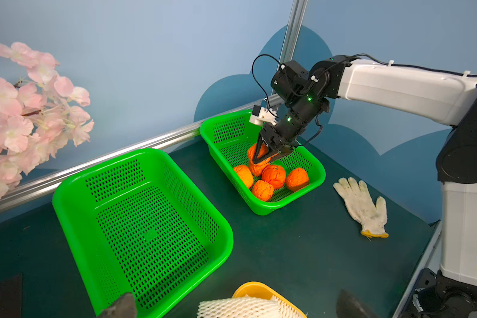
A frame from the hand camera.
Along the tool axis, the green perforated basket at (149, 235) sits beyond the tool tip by 12.2 in.
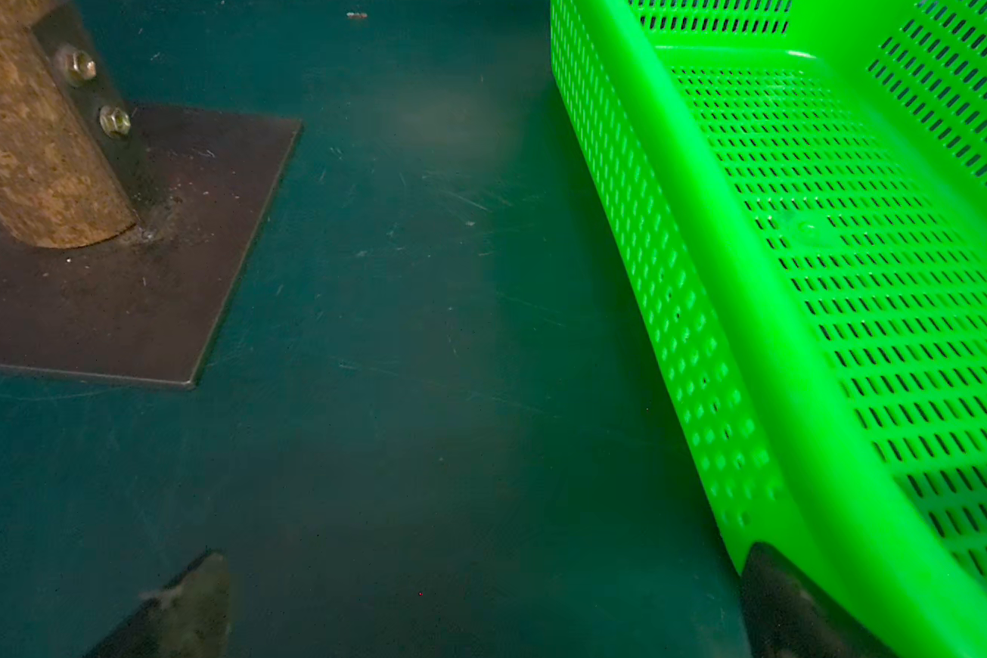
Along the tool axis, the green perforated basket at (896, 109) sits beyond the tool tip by 9.7 in.
